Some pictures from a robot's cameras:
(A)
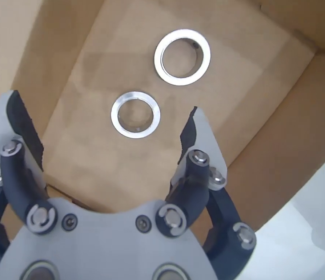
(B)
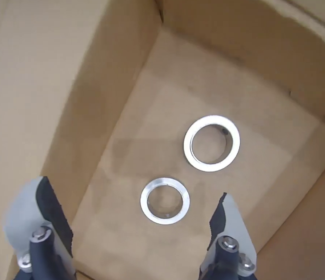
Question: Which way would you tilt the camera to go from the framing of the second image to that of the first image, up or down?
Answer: down

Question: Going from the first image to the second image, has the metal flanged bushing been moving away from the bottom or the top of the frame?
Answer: the top

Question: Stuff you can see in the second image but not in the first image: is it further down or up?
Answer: up

